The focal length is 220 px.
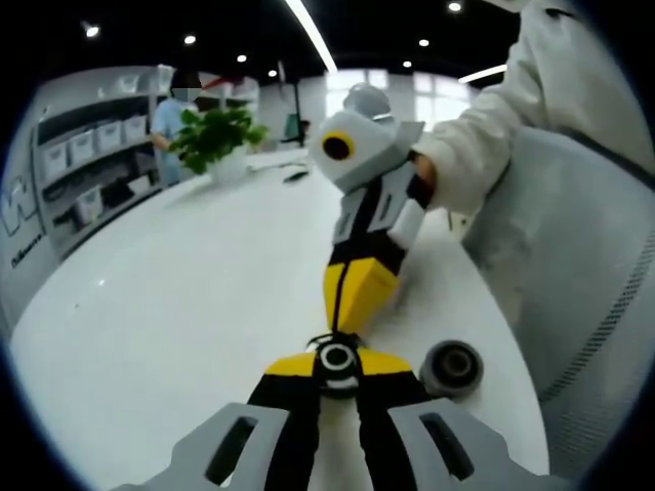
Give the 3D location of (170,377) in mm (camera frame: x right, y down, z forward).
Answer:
(-125, 103, 114)

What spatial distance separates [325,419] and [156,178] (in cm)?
284.8

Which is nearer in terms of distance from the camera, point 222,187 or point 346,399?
point 346,399

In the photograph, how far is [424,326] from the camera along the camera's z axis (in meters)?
0.153

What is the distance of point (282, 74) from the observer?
62.21 inches

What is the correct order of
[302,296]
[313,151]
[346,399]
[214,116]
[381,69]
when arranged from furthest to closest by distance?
[381,69] → [214,116] → [302,296] → [313,151] → [346,399]

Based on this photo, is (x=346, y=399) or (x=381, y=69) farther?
(x=381, y=69)

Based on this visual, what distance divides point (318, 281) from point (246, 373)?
0.370 feet

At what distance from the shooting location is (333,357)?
4.66 inches

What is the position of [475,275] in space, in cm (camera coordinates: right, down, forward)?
(16.1, 3.2, 19.7)

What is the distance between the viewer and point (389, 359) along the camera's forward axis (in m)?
0.088

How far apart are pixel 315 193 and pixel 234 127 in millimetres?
399

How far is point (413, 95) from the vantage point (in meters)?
3.666

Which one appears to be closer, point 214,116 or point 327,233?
point 327,233

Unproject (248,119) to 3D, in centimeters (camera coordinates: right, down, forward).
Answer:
(-27.3, -43.6, 62.8)

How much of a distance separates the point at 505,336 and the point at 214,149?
0.799 metres

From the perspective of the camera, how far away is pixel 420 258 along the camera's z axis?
23.3cm

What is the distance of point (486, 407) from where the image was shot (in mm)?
82

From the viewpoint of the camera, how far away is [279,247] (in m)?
0.277

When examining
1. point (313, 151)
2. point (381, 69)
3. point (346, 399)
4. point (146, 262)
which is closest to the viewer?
point (346, 399)

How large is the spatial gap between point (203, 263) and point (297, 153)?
119.1 cm

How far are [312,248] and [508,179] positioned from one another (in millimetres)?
273

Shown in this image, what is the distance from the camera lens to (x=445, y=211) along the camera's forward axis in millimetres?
351
